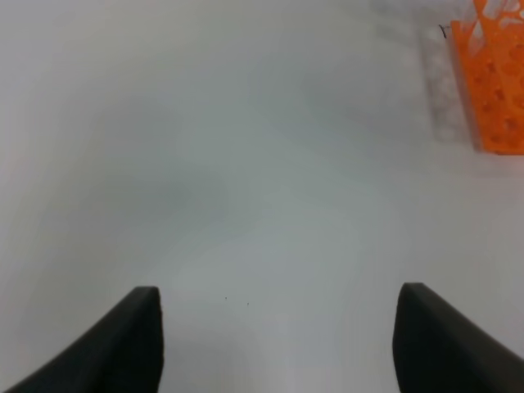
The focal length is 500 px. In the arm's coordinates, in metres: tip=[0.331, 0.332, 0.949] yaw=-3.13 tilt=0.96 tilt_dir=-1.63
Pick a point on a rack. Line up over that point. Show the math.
Rack: at (491, 91)
Going straight down, the gripper lands: below the picture
Gap right in the picture: about 0.223 m
Gap up in the picture: about 0.281 m
Picture right, in the arm's axes = (cos(yaw), sin(yaw)) = (cos(-3.13), sin(-3.13)) = (-1.000, -0.012)
Picture up, in the arm's axes = (-sin(yaw), cos(yaw)) = (0.012, -1.000)
Move = gap right * picture right + gap up * picture up = 0.223 * (-1.000, -0.012) + 0.281 * (0.012, -1.000) = (-0.220, -0.284) m
Target = tip + move = (0.331, 0.332) + (-0.220, -0.284) = (0.111, 0.048) m
Distance to move = sqrt((-0.220)^2 + (-0.284)^2) = 0.359 m
Already lined up (within 0.02 m)? 0.359 >= 0.02, so no
